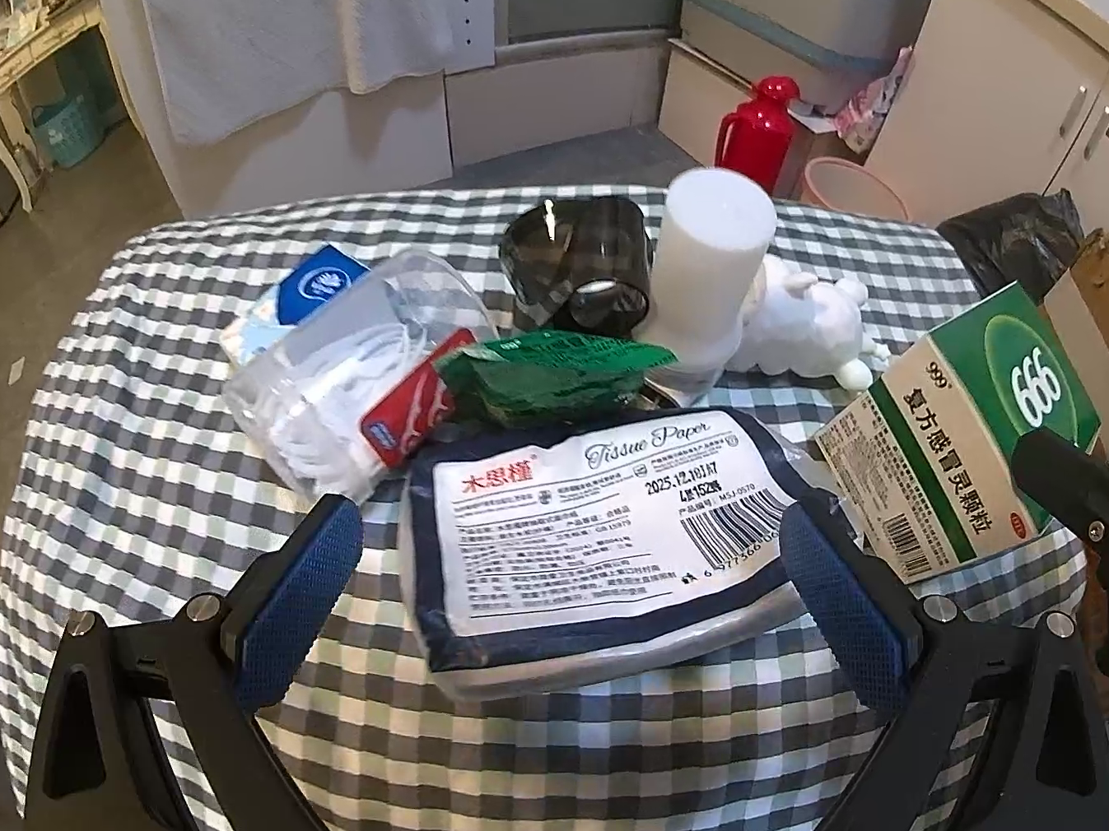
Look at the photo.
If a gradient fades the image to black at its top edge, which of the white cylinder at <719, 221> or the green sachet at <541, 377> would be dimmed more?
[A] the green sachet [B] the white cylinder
B
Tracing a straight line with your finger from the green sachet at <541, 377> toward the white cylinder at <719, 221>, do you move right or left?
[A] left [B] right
B
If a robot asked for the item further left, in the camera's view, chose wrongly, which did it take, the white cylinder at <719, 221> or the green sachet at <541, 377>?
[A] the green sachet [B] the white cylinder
B
